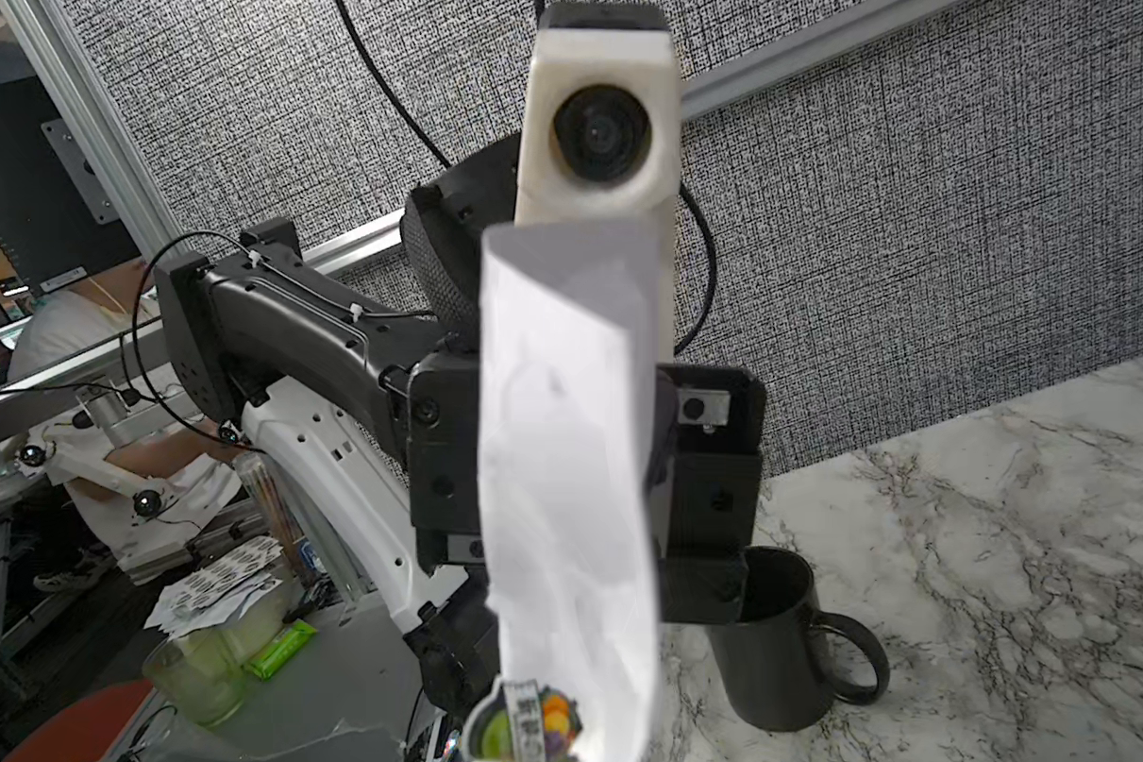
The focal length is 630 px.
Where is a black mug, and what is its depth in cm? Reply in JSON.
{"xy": [779, 684], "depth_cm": 45.3}
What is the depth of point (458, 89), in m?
0.662
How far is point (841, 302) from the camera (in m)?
0.749
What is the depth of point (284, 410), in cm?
45.2
